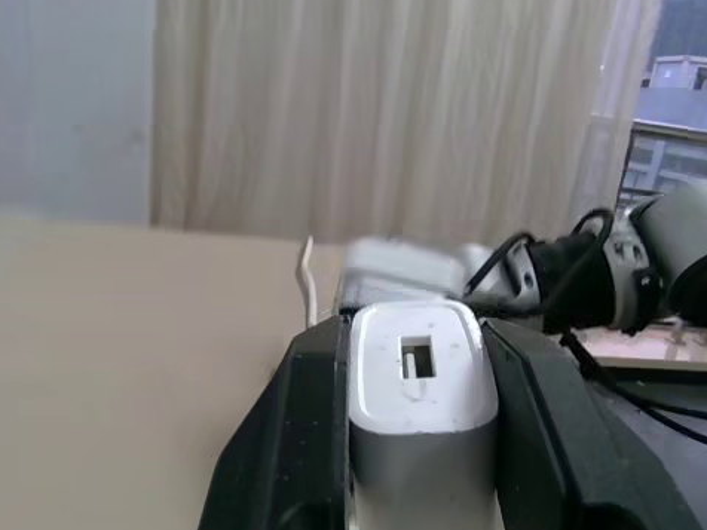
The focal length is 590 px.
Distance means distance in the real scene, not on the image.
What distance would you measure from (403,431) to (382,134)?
1.430 metres

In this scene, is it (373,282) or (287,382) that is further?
(373,282)

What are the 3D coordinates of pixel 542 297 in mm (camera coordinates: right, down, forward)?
(103, 18, 316)

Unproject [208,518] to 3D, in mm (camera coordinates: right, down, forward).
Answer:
(-15, 27, 61)

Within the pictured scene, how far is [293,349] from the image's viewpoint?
0.084 m

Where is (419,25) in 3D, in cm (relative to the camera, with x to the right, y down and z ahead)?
(15.5, -56.0, 139.1)

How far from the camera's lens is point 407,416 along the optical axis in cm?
8.1

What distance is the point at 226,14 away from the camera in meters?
1.325

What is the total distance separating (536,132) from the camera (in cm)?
152.9

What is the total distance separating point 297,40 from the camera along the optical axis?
136.7 centimetres

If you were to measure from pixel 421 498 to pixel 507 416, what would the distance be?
1.8cm

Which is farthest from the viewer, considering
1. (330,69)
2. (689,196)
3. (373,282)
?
(330,69)

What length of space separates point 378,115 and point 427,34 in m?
0.215

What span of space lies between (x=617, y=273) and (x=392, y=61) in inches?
47.40

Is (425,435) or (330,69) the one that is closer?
(425,435)

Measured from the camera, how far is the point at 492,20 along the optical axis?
1412 millimetres

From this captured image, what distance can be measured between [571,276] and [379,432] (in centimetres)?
26.1

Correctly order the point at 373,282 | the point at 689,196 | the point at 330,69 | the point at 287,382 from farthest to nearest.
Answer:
the point at 330,69
the point at 689,196
the point at 373,282
the point at 287,382

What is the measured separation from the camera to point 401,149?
4.867 feet

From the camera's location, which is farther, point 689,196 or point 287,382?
point 689,196

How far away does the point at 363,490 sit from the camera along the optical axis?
0.277 ft

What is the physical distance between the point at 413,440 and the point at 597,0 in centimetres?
160.9

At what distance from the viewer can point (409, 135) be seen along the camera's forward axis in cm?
147.5
